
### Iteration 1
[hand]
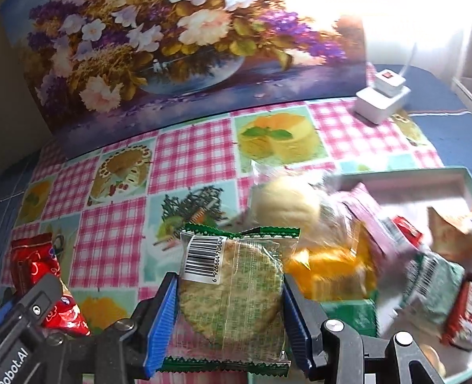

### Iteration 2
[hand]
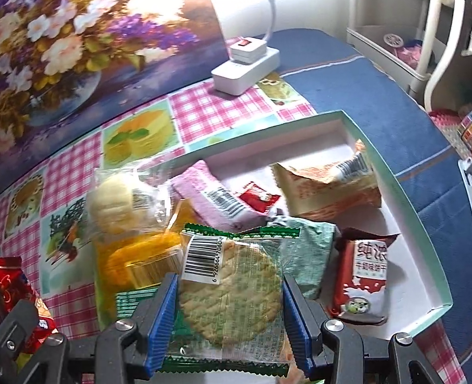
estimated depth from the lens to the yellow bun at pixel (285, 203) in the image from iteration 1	8 inches
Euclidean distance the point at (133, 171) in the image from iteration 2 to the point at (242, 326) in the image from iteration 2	7 inches
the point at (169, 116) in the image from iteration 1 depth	15 inches
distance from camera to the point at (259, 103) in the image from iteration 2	12 inches
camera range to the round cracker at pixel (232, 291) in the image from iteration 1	4 inches
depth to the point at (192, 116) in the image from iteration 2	13 inches
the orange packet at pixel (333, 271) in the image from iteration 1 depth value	7 inches
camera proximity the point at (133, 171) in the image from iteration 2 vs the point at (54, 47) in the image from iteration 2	The point at (133, 171) in the image from iteration 2
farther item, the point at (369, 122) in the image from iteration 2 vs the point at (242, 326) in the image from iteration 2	The point at (369, 122) in the image from iteration 2
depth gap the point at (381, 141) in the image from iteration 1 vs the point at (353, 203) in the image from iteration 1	3 inches
